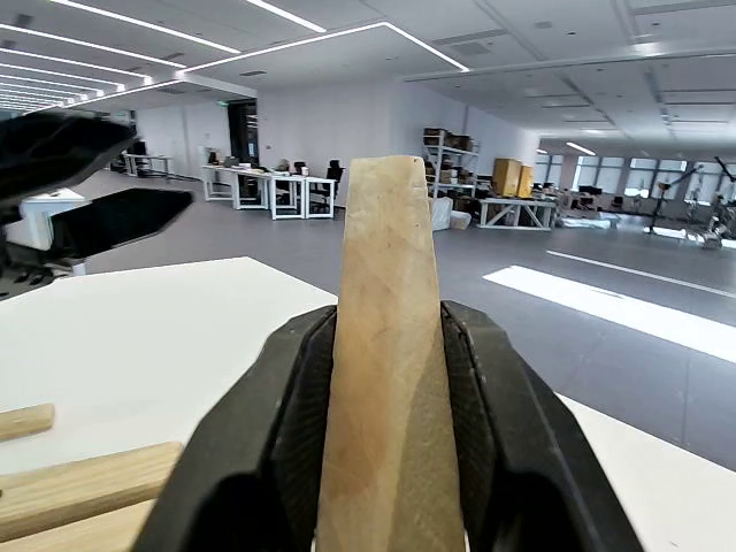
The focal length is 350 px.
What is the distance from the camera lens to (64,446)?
27.5 cm

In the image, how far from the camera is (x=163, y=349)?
0.426m

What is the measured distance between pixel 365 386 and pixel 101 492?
0.242 m

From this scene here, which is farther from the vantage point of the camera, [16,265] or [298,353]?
[16,265]

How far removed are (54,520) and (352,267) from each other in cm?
25.2

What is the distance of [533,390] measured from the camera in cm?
6.1

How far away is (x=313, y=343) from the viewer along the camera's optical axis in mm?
73

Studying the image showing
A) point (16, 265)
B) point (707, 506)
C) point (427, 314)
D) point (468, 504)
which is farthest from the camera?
point (707, 506)

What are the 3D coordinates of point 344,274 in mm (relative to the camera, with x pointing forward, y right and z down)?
(95, -10, -5)

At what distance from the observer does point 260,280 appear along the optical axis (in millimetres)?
694

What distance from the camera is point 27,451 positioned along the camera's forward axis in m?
0.265

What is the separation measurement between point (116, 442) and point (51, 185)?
0.713ft

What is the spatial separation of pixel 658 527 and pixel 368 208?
317mm

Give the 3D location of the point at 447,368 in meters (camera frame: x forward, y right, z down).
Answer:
(0.078, 0.014, 0.017)

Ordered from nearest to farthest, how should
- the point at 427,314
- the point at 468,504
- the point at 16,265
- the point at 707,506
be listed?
the point at 468,504
the point at 427,314
the point at 16,265
the point at 707,506

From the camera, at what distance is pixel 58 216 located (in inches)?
8.16

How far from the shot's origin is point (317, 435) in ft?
0.226

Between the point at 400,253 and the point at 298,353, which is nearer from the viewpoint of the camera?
the point at 298,353

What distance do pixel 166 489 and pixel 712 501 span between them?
39.7 cm

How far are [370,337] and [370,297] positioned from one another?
0.011m

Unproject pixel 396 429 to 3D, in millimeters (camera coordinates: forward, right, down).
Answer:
(70, 3, 28)

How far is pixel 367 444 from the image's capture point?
0.230 ft

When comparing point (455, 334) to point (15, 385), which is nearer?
point (455, 334)
